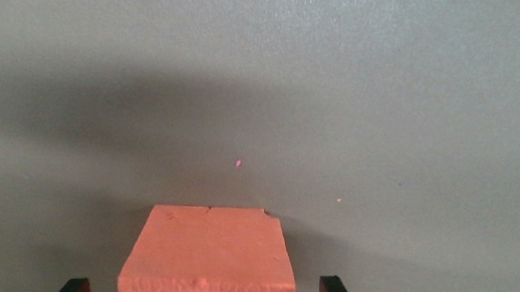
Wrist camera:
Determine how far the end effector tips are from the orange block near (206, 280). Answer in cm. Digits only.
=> 4.2
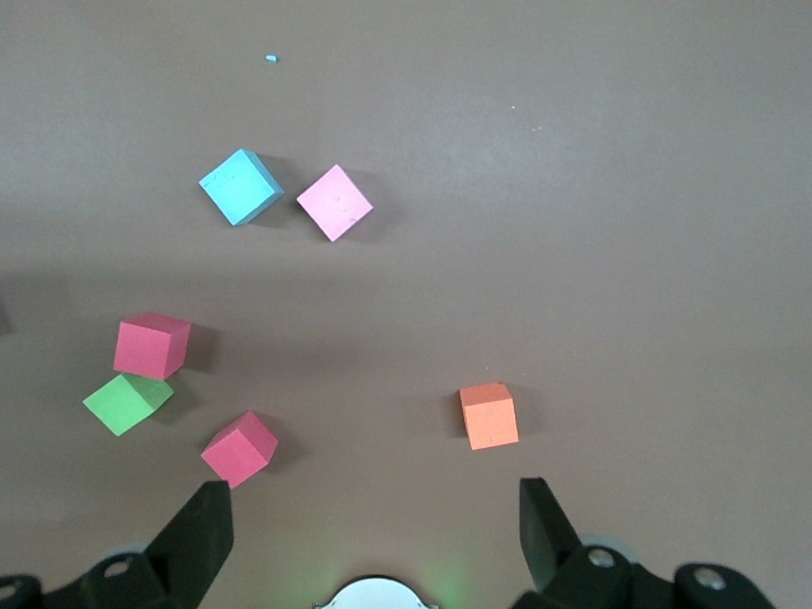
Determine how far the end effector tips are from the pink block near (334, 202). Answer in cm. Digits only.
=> 42.5
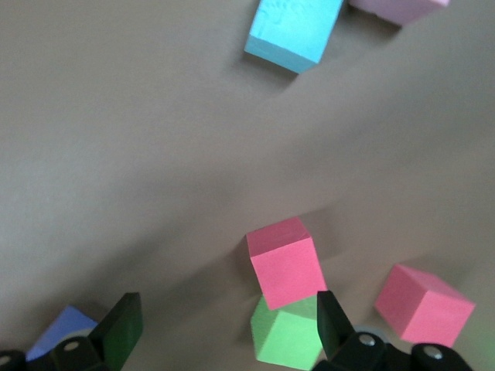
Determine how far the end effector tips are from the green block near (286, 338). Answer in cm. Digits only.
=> 16.5
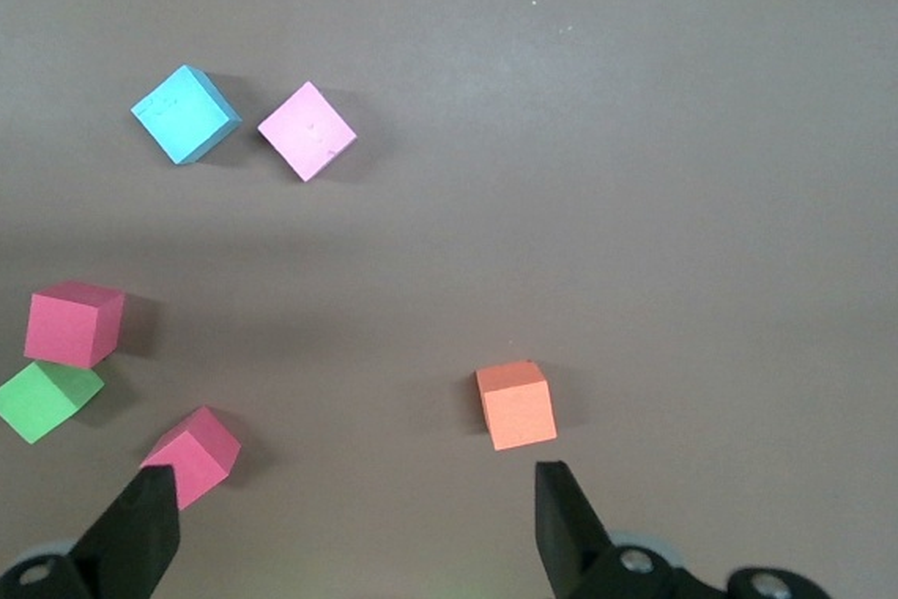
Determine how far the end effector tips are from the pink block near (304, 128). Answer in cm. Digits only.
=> 39.7
